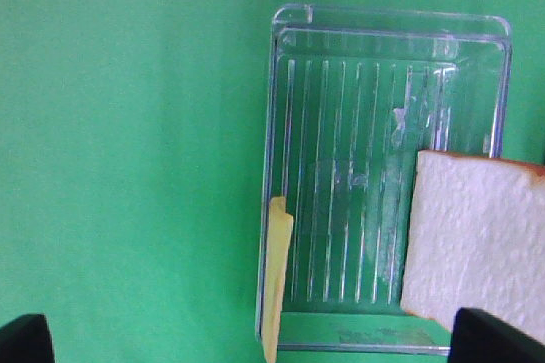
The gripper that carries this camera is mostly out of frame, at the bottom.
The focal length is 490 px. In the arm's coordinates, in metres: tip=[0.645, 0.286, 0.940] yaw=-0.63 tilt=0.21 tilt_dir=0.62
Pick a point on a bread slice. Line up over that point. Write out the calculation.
Bread slice: pixel (491, 227)
Spot straight below the gripper: (223, 212)
Gap right in the picture ≈ 0.134 m
Gap up in the picture ≈ 0.007 m, ignoring height (the point only appears below the landing spot because of the viewpoint)
Picture right, in the arm's axes = (cos(yaw), sin(yaw)) = (cos(-0.63), sin(-0.63)) = (0.808, -0.589)
Picture up, in the arm's axes = (-sin(yaw), cos(yaw)) = (0.589, 0.808)
Move = gap right × picture right + gap up × picture up = 0.134 × (0.808, -0.589) + 0.007 × (0.589, 0.808) = (0.112, -0.073) m
New position = tip + move = (0.645, 0.286) + (0.112, -0.073) = (0.757, 0.213) m
Length of the move = √(0.112² + (-0.073)²) = 0.134 m
Lined up already (within 0.02 m)? 0.134 ≥ 0.02, so no
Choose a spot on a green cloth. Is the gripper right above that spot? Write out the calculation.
Green cloth: pixel (98, 123)
Spot straight below the gripper: (223, 212)
Gap right in the picture ≈ -0.079 m
Gap up in the picture ≈ 0.056 m
Picture right, in the arm's axes = (cos(yaw), sin(yaw)) = (cos(-0.63), sin(-0.63)) = (0.808, -0.589)
Picture up, in the arm's axes = (-sin(yaw), cos(yaw)) = (0.589, 0.808)
Move = gap right × picture right + gap up × picture up = -0.079 × (0.808, -0.589) + 0.056 × (0.589, 0.808) = (-0.031, 0.092) m
New position = tip + move = (0.645, 0.286) + (-0.031, 0.092) = (0.614, 0.378) m
Length of the move = √((-0.031)² + 0.092²) = 0.097 m
Lined up (within 0.02 m)? 0.097 ≥ 0.02, so no
